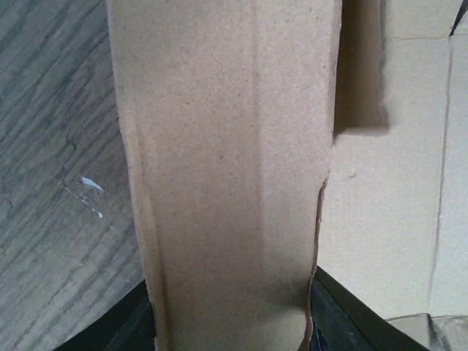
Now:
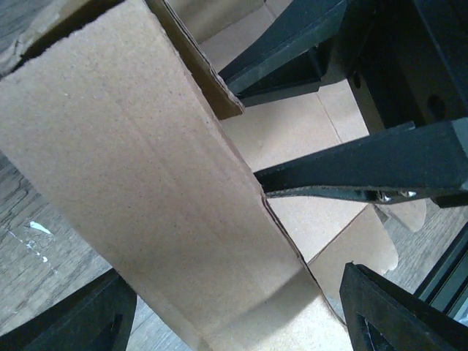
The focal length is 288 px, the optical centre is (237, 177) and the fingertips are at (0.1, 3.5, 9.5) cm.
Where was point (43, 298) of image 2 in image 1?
[103, 253]
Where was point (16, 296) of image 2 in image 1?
[80, 250]
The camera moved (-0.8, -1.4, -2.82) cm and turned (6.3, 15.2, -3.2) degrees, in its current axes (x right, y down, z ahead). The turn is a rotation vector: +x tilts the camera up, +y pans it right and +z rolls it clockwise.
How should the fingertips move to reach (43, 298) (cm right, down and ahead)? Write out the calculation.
Match in image 1: (103, 253)
Lens distortion: small
Corrected for the turn = (103, 253) rotated by (-6.3, -15.2, 3.2) degrees = (-21, 295)
Parallax in x = -21 - 43 = -64 px
Pixels from centre = -21 - 237 = -258 px
Depth = (focal length * move right - pixels from centre * move ahead) / parallax = (288 * (-0.8) - (-258) * (-2.82)) / (-64) = (-230.4 - 727.56) / (-64) = -957.96 / (-64) = 15.0 cm
Right of the camera: about -10.3 cm
Down from the camera: about 6.4 cm
From the fingertips = (right, down, depth) - fingertips = (-10.3, 6.4, 15.0) - (0.1, 3.5, 9.5) = (-10.4, 2.9, 5.5) cm
Between the fingers? no
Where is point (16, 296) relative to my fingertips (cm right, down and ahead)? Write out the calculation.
Match in image 1: (80, 250)
Lens distortion: small
Corrected for the turn = (80, 250) rotated by (-6.3, -15.2, 3.2) degrees = (-55, 292)
Parallax in x = -55 - 16 = -71 px
Pixels from centre = -55 - 237 = -292 px
Depth = (focal length * move right - pixels from centre * move ahead) / parallax = (288 * (-0.8) - (-292) * (-2.82)) / (-71) = (-230.4 - 823.44) / (-71) = -1053.84 / (-71) = 14.8 cm
Right of the camera: about -11.5 cm
Down from the camera: about 6.2 cm
From the fingertips = (right, down, depth) - fingertips = (-11.5, 6.2, 14.8) - (0.1, 3.5, 9.5) = (-11.6, 2.7, 5.3) cm
Between the fingers? no
